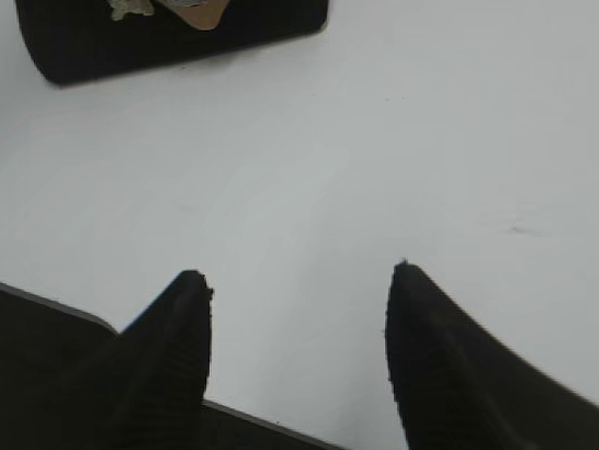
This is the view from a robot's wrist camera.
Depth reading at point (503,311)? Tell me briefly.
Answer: The camera is separated from point (503,311) by 363 mm.
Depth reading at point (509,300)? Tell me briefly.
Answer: The camera is separated from point (509,300) by 367 mm.
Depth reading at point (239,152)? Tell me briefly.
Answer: The camera is separated from point (239,152) by 414 mm.
